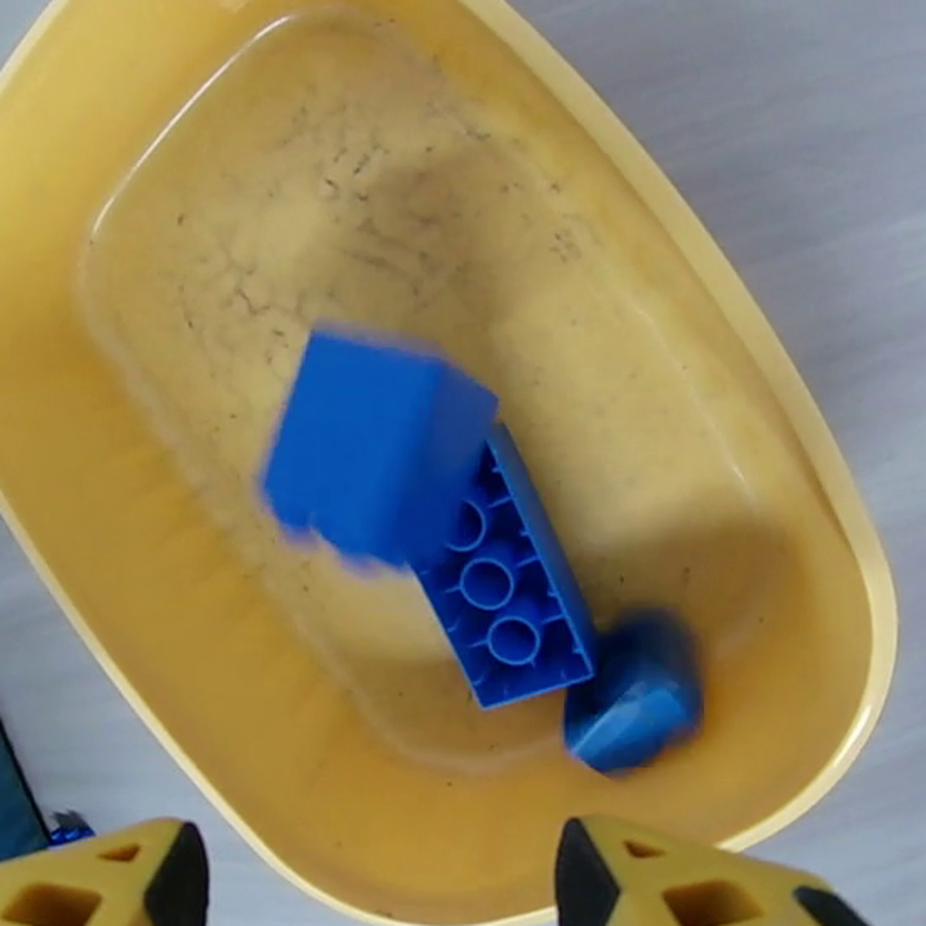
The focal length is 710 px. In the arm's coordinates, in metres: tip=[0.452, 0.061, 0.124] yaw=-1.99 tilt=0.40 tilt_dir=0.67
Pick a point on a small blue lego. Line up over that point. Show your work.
Small blue lego: at (639, 703)
Spot straight below the gripper: (518, 634)
Offset right in the picture ≈ 0.030 m
Offset up in the picture ≈ -0.008 m
Picture right, in the arm's axes = (cos(yaw), sin(yaw)) = (cos(-1.99), sin(-1.99)) = (-0.407, -0.913)
Picture up, in the arm's axes = (-sin(yaw), cos(yaw)) = (0.913, -0.407)
Move = offset right · picture right + offset up · picture up = 0.030 · (-0.407, -0.913) + (-0.008) · (0.913, -0.407) = (-0.020, -0.024) m
Goal = tip + move = (0.452, 0.061) + (-0.020, -0.024) = (0.432, 0.037) m
Length of the move = √((-0.020)² + (-0.024)²) = 0.031 m
Lined up already (within 0.02 m)? 0.031 ≥ 0.02, so no
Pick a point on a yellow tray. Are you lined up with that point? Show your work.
Yellow tray: at (186, 177)
Spot straight below the gripper: (518, 634)
Offset right in the picture ≈ -0.102 m
Offset up in the picture ≈ 0.112 m
Picture right, in the arm's axes = (cos(yaw), sin(yaw)) = (cos(-1.99), sin(-1.99)) = (-0.407, -0.913)
Picture up, in the arm's axes = (-sin(yaw), cos(yaw)) = (0.913, -0.407)
Move = offset right · picture right + offset up · picture up = -0.102 · (-0.407, -0.913) + 0.112 · (0.913, -0.407) = (0.144, 0.048) m
Goal = tip + move = (0.452, 0.061) + (0.144, 0.048) = (0.596, 0.109) m
Length of the move = √(0.144² + 0.048²) = 0.152 m
Lined up (within 0.02 m)? 0.152 ≥ 0.02, so no
